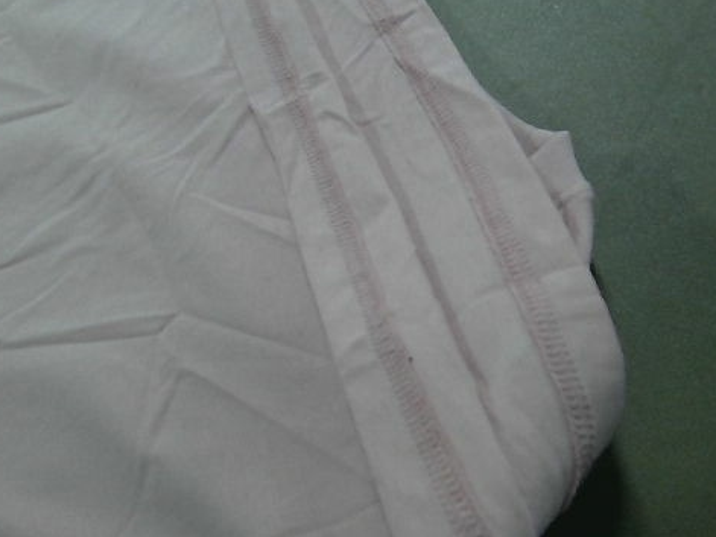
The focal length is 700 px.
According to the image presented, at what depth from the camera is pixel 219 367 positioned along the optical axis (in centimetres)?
23.9

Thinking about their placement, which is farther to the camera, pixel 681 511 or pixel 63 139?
pixel 63 139

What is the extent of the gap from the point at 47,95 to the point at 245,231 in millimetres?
122

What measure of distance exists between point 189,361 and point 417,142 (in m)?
0.107

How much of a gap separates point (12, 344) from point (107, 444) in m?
0.061

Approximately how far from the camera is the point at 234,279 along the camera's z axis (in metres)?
0.248

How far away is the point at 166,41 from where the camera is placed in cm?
29.4

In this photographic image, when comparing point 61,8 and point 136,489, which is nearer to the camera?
point 136,489

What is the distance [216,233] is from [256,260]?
0.020 metres

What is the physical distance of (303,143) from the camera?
0.815ft

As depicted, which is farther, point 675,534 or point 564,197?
point 564,197

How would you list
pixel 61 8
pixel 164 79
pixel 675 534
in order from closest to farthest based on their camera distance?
pixel 675 534, pixel 164 79, pixel 61 8

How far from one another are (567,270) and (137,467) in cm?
15.2

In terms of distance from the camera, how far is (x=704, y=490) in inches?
7.16

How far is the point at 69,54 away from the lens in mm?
310

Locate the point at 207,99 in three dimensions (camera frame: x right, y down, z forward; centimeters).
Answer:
(-5.8, -6.5, 27.8)

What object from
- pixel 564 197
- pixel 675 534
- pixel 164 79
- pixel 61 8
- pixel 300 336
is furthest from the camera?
pixel 61 8

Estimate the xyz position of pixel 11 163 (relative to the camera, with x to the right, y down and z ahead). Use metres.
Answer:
(-0.143, -0.043, 0.300)

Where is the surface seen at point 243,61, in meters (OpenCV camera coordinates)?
(-0.044, -0.080, 0.275)

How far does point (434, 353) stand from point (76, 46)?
21.9 cm

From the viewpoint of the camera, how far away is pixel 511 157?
218mm

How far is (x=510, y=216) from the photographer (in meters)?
0.207

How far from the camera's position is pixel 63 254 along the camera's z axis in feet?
0.904
